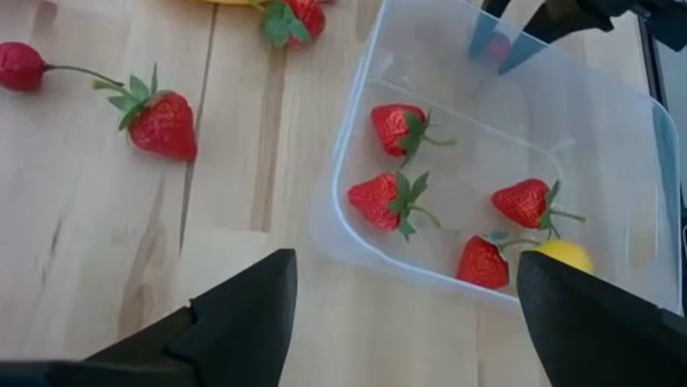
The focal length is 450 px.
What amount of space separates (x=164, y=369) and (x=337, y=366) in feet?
0.667

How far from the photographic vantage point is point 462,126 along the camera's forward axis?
1.022 feet

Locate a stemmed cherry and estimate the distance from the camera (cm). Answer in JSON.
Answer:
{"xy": [16, 66], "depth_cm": 21.4}

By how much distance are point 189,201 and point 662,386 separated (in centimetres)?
22.3

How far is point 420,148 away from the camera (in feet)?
0.971

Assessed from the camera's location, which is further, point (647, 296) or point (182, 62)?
point (647, 296)

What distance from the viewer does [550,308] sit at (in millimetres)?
89

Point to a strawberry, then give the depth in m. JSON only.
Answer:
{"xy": [162, 123], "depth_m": 0.223}

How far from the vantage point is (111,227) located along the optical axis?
0.747 ft

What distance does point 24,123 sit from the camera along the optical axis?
0.227 meters

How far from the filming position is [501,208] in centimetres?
29.1

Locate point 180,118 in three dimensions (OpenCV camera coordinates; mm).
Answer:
(-80, -37, 227)

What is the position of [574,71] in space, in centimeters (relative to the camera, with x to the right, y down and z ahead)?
(19.1, -10.0, 36.1)

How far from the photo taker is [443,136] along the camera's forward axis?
0.304 metres

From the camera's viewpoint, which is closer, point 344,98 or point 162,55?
point 162,55

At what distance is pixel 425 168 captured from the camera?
0.293m

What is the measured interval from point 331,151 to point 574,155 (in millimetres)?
197

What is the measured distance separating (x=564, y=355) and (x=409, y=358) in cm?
18.6

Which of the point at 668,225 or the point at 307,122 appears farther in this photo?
the point at 668,225
